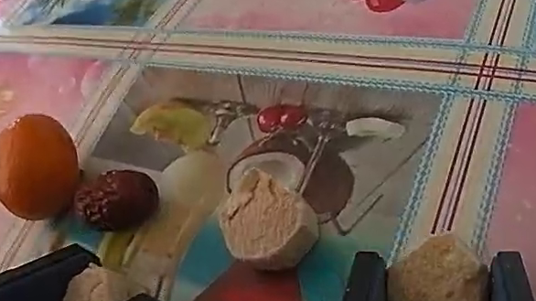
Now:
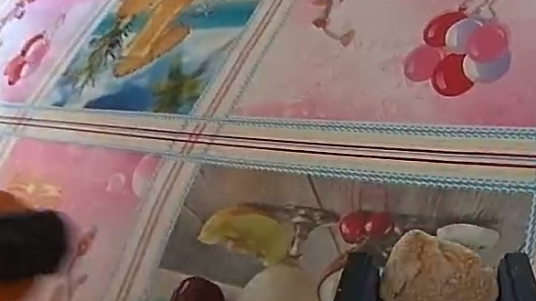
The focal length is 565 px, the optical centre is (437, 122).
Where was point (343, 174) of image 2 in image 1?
[270, 74]
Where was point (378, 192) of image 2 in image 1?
[298, 89]
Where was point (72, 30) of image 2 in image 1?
out of view
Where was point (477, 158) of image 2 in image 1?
[396, 63]
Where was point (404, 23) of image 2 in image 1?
out of view
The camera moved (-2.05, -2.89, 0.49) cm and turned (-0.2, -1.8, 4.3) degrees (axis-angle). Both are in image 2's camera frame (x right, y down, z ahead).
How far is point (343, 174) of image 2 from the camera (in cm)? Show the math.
Match in image 1: (270, 74)
Lens distortion: too large to triangulate
Depth ~ 17.6 cm
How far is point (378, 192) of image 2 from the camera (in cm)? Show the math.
Match in image 1: (298, 89)
Lens distortion: small
Without the rotation = (298, 89) rotated by (0.2, 1.8, -4.3) degrees = (315, 97)
Disparity in y = 97 - 192 = -95 px
Pixels from centre = 97 - 122 = -25 px
Depth = (focal length * move down - pixels from centre * move ahead) / disparity = (565 * (-2.89) - (-25) * 0.49) / (-95) = (-1632.85 - (-12.25)) / (-95) = -1620.6 / (-95) = 17.1 cm
